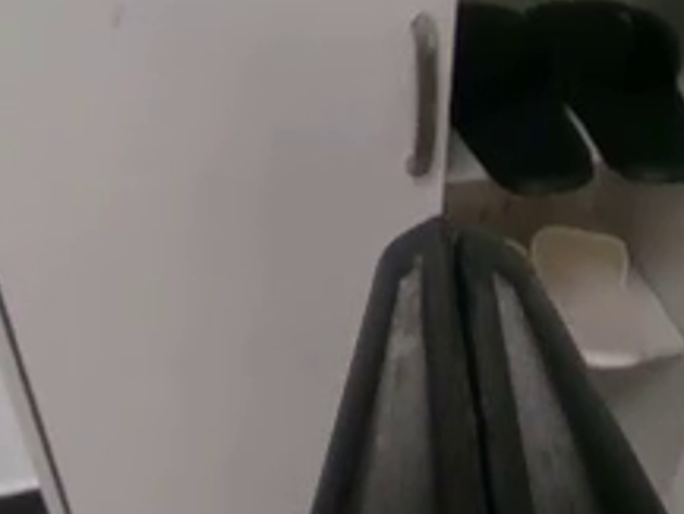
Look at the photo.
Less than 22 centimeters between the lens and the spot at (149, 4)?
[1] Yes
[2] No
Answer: 2
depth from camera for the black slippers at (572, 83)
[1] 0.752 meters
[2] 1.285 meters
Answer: 1
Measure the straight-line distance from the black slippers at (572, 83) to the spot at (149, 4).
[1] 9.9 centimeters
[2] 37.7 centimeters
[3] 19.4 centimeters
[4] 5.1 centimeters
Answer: 2
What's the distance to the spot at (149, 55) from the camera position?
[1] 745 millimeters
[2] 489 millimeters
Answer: 2
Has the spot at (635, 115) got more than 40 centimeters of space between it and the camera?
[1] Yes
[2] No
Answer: 1
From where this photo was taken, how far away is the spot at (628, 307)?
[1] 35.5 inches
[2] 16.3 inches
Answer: 1
